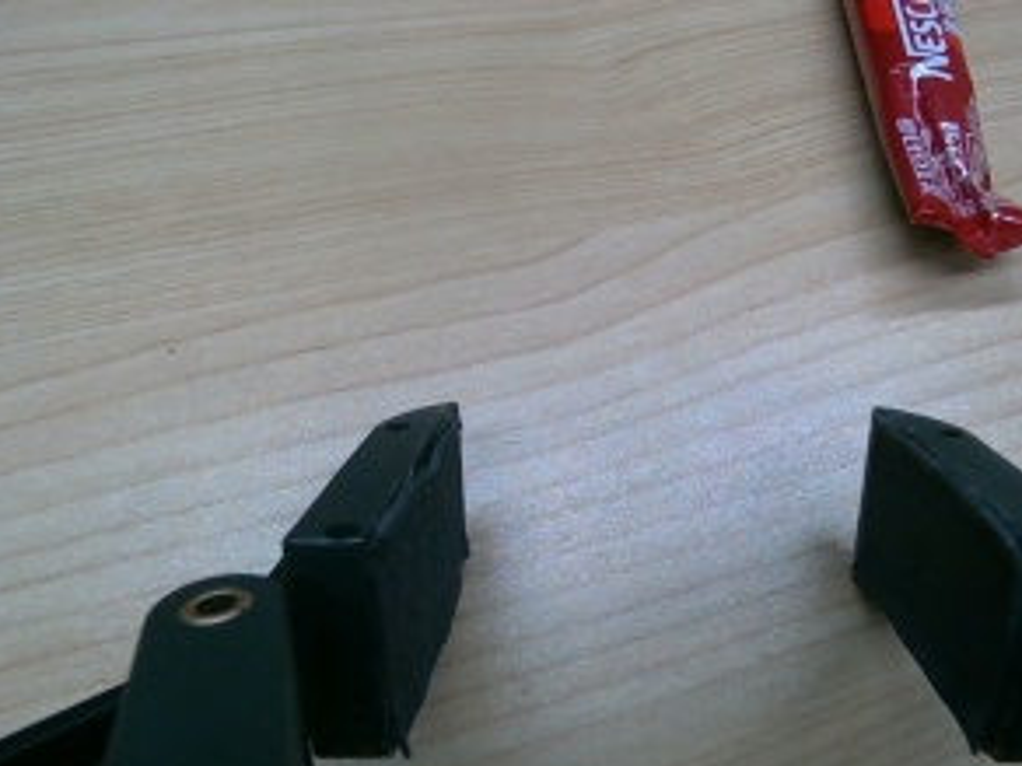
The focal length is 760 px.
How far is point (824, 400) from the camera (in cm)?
12.5
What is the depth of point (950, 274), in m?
0.138
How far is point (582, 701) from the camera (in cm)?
10.1
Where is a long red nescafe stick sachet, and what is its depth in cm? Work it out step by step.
Position in the image: (908, 43)
Endpoints: (883, 145), (973, 106)
Size in pixels = sqrt((973 - 883)^2 + (145 - 106)^2) = 98 px
Real size ≈ 1.7 cm
Distance = focal length * real size / size in pixels = 760 * 1.7 / 98 = 13.2 cm
